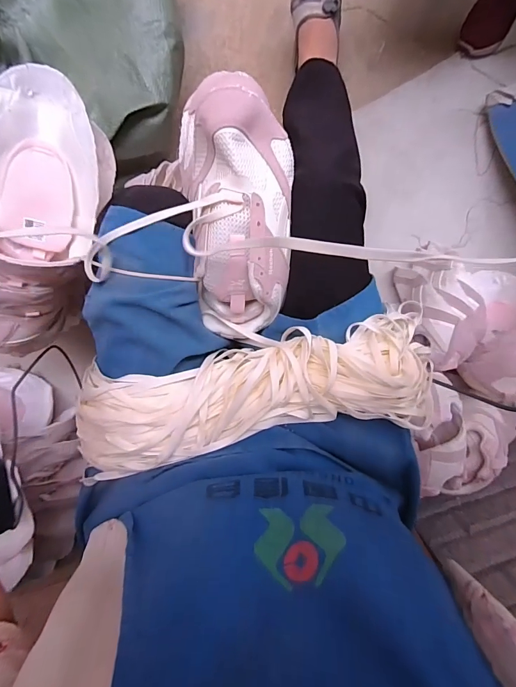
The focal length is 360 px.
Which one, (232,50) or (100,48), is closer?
(100,48)

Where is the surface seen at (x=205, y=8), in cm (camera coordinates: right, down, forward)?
(-9.8, -62.9, 68.4)

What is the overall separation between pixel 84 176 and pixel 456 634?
1.833 ft

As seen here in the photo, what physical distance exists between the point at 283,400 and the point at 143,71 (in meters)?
0.509

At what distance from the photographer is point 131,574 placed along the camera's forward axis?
0.249m

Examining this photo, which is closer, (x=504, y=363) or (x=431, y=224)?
(x=504, y=363)

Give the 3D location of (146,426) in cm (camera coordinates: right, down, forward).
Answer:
(-11.2, 8.3, 36.6)

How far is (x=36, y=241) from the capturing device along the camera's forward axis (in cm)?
45.6

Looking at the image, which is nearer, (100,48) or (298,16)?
(100,48)

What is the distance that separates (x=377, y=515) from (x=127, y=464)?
245 mm

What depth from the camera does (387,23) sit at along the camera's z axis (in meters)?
0.702

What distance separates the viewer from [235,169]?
34.4cm

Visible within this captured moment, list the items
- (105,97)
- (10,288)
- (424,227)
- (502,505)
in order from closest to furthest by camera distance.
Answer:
(10,288) → (105,97) → (502,505) → (424,227)

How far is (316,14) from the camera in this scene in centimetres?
60.2

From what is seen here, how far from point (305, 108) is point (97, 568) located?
2.053ft

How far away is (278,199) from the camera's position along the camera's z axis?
371 millimetres

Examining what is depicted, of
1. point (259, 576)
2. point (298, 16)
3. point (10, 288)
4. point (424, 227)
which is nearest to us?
point (259, 576)

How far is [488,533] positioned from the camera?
0.621m

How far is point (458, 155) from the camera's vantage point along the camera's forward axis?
29.88 inches

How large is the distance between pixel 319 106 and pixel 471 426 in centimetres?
56.4

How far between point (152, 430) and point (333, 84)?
594 mm

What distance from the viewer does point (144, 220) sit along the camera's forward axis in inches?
14.26

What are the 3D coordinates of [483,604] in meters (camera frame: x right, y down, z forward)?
(0.154, 0.179, 0.250)
